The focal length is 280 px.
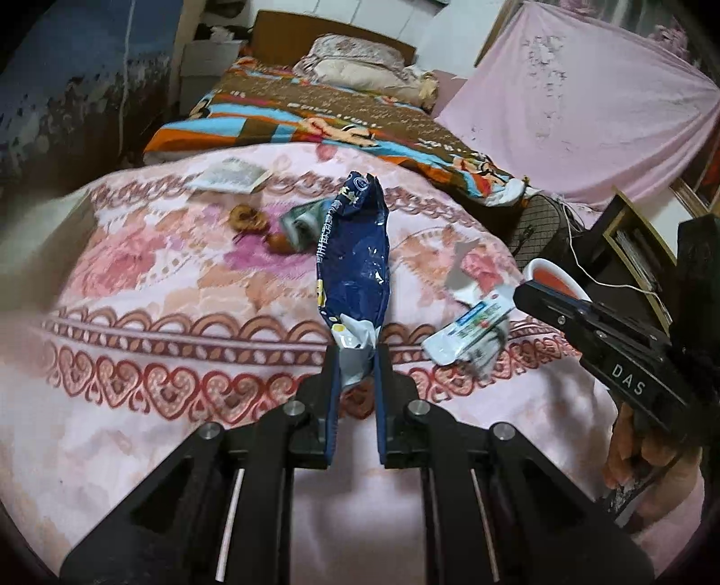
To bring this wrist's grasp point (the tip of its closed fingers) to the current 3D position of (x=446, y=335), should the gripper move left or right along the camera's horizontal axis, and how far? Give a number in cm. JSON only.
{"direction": "right", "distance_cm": 5.7}

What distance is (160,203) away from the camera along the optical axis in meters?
0.189

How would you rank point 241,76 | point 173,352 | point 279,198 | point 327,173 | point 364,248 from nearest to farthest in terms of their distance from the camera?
1. point 173,352
2. point 364,248
3. point 279,198
4. point 327,173
5. point 241,76

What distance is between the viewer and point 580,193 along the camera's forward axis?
33.48 inches

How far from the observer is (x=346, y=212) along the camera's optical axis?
167mm

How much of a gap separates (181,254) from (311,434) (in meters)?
0.152

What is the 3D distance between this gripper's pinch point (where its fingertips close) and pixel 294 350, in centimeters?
3.1

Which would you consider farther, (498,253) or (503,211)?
(503,211)

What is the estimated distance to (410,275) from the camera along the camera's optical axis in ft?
0.630

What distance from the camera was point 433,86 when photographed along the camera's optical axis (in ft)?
5.541

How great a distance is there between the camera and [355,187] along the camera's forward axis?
0.171 meters

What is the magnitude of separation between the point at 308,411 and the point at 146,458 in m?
0.092

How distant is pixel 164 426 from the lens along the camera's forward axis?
0.094m

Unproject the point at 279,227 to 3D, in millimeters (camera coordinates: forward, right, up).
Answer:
(196, -56, 43)

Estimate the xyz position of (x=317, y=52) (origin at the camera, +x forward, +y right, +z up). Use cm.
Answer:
(145.5, -27.3, 169.2)

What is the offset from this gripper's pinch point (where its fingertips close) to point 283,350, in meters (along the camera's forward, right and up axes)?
(0.003, -0.036, 0.003)

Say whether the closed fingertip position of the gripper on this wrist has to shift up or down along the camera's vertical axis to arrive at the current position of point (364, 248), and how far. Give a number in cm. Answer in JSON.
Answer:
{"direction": "up", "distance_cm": 5.7}

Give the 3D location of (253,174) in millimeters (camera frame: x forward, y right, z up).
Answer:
(218, -89, 99)

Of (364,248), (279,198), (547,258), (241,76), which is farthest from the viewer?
(241,76)

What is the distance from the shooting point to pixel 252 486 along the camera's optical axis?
0.155 ft

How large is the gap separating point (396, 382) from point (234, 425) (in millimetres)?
82

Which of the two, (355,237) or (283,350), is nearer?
(283,350)

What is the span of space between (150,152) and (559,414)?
688 mm

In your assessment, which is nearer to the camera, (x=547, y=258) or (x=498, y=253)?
(x=498, y=253)

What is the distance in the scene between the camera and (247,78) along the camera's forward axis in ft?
3.657

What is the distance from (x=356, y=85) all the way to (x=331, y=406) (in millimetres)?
2019
